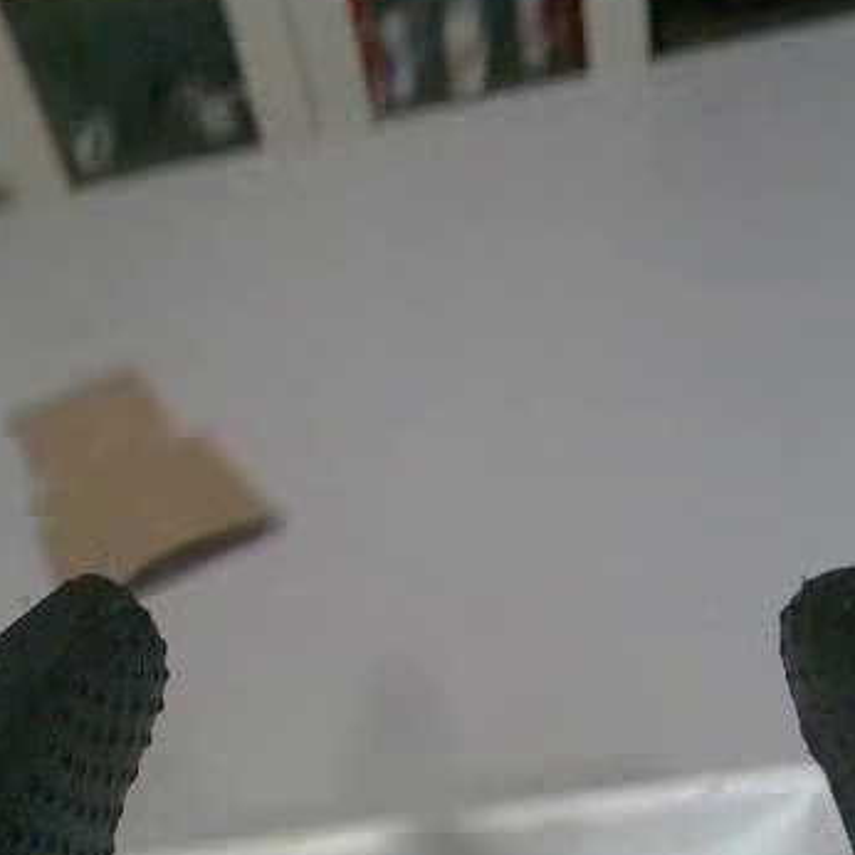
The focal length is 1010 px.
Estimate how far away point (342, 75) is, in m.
1.017
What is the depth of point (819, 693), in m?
0.096
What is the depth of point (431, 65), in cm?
106.0
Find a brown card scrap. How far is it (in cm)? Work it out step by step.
Pixel: (142, 500)
Endpoints: (35, 515), (213, 447)
Span in the image = sqrt((213 - 35)**2 + (515 - 447)**2) = 191 px
Real span ~ 6.3 cm
Distance from the camera = focal length * real span / span in the image = 1010 * 6.3 / 191 = 33.3 cm
